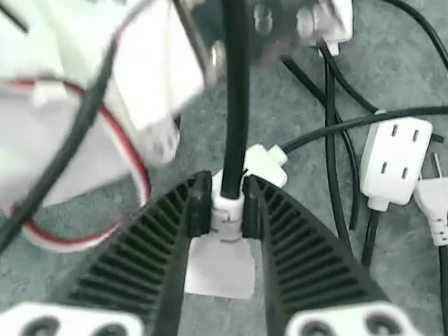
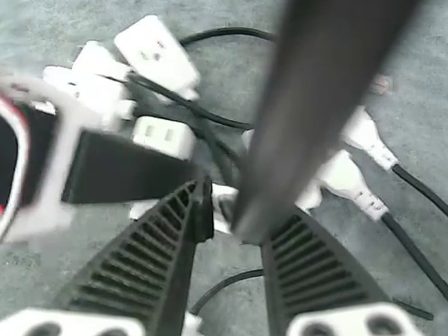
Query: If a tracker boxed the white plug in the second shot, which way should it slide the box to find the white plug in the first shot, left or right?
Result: right
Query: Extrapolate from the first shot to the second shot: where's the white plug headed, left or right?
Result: left
